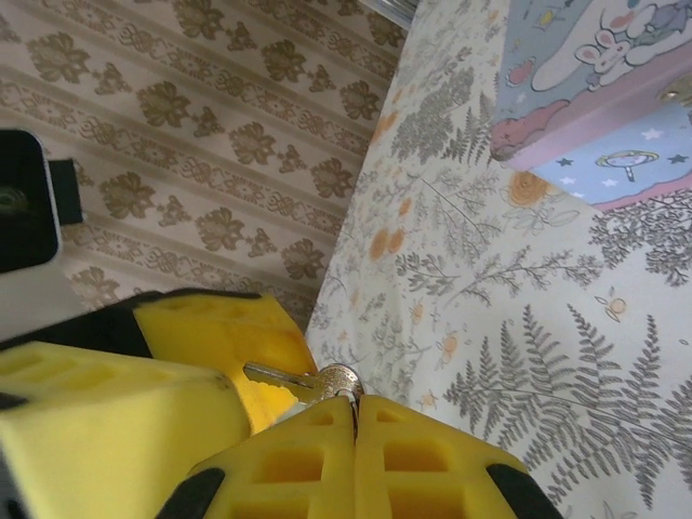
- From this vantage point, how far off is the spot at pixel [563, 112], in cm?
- About 17.5 centimetres from the camera.
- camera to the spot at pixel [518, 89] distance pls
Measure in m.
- Looks like 0.209 metres.
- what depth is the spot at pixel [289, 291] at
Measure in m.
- Estimated at 0.680 metres.
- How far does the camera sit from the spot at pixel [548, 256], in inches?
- 10.0 inches.
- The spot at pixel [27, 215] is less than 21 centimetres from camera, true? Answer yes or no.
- yes
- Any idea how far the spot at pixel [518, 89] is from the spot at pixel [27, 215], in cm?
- Close to 21.3 centimetres.
